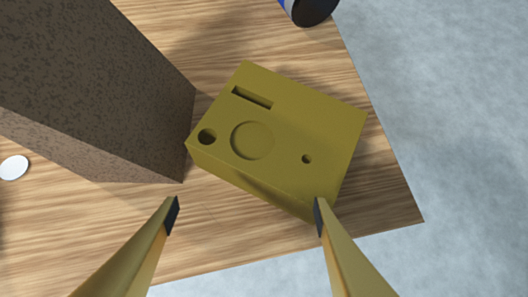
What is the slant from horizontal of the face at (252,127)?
About 2°.
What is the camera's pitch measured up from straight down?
About 24°.
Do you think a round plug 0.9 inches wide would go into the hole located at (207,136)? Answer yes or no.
No.
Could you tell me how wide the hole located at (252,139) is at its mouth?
About 1.5 inches.
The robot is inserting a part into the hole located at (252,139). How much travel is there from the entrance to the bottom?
About 0.2 inches.
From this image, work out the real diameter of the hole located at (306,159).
About 0.3 inches.
